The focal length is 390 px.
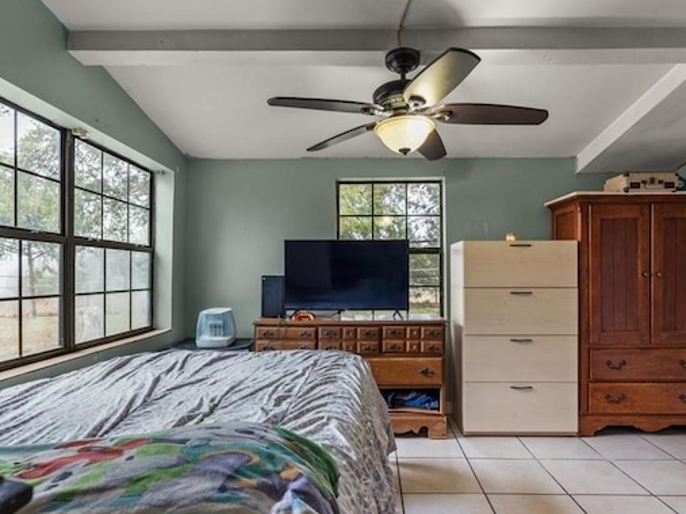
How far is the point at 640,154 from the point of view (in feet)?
9.95

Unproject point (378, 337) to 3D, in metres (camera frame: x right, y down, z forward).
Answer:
(0.26, 0.60, 2.85)

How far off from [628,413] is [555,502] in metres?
1.28

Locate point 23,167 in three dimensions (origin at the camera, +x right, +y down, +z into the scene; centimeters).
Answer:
(-164, -46, 210)

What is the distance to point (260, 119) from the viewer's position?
2923 mm

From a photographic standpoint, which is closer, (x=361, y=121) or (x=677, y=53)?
(x=677, y=53)

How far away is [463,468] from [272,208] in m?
2.48

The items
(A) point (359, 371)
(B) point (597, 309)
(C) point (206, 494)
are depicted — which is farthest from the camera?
(B) point (597, 309)

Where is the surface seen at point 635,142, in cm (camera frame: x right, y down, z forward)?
(216, -84, 282)

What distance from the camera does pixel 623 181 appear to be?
2871 mm

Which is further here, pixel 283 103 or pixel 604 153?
pixel 604 153

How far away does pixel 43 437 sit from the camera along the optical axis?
1.12 meters

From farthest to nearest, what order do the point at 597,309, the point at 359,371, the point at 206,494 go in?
the point at 597,309 → the point at 359,371 → the point at 206,494

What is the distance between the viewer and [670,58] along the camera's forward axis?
200 cm

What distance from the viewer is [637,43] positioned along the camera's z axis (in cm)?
195

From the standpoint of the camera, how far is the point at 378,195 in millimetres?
3559

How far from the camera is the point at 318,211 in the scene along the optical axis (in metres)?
3.46

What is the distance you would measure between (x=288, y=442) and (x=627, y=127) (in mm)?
3052

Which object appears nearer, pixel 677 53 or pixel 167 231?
pixel 677 53

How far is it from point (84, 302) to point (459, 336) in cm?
260

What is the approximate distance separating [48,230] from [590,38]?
3054 mm

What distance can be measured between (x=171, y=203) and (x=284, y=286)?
117 cm

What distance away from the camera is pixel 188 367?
191 centimetres
